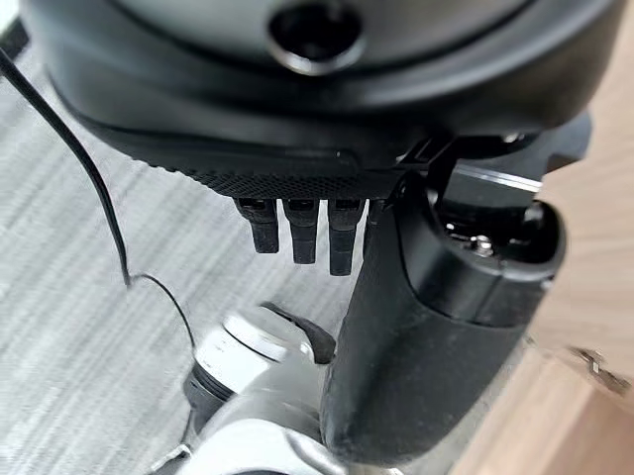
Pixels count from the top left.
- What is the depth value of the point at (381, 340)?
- 6.7 centimetres
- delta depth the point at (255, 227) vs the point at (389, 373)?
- 8.3 centimetres
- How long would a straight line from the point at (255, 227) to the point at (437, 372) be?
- 11.3 centimetres
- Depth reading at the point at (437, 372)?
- 6.6 centimetres
